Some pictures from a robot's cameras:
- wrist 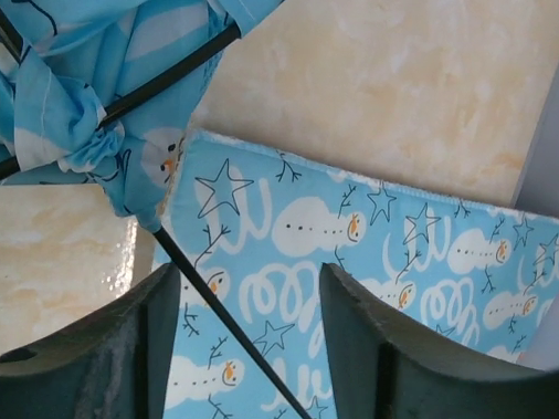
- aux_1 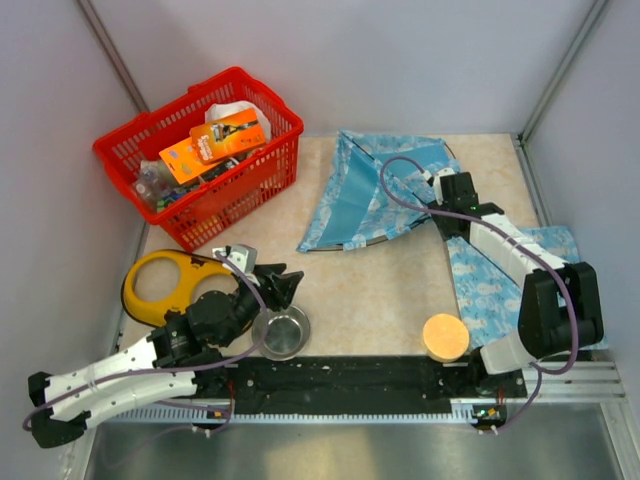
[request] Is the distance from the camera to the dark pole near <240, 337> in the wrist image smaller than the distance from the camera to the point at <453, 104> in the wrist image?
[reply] yes
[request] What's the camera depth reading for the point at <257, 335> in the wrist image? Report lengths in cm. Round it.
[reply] 24 cm
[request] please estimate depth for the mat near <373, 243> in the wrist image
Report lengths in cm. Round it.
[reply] 26 cm
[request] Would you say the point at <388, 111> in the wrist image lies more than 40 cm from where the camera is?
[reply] no
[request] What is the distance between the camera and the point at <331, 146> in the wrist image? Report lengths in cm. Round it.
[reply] 25 cm
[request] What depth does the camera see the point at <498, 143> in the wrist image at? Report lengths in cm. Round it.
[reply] 31 cm
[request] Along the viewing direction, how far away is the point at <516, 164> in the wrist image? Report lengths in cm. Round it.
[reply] 33 cm
